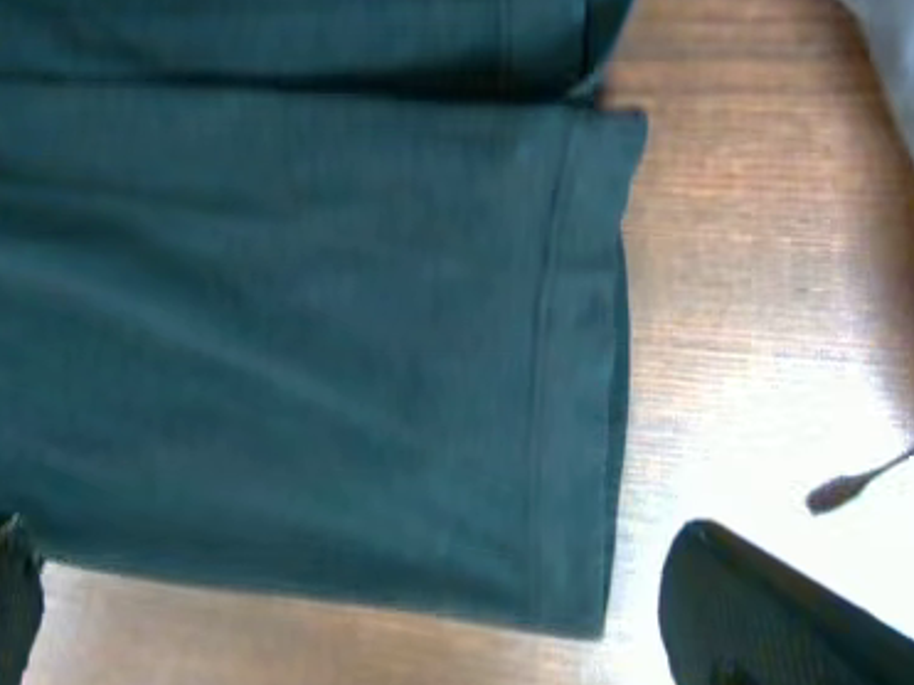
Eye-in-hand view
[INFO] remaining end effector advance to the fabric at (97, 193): 0.177 metres
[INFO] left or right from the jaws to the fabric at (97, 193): left
